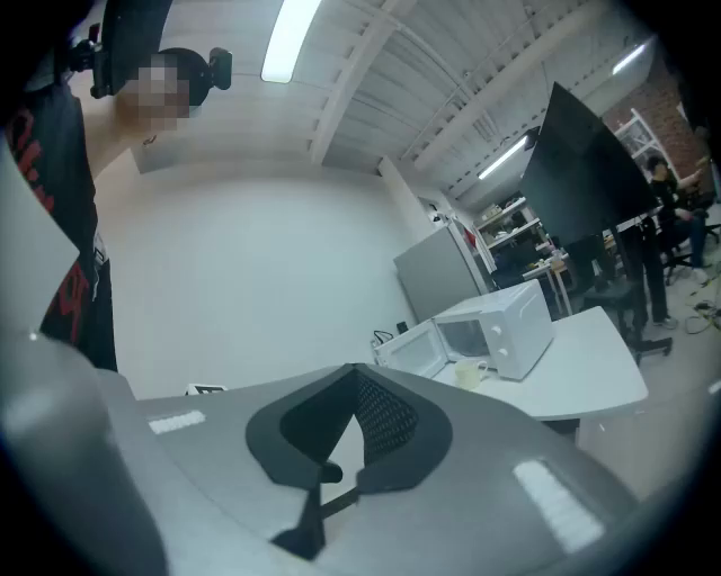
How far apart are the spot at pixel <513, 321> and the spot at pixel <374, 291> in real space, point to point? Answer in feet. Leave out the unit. 3.2
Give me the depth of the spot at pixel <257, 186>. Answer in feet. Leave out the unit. 3.8
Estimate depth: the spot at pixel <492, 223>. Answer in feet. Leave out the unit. 9.0
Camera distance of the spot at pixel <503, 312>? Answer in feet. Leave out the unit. 1.3
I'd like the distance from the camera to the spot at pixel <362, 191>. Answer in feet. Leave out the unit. 5.7
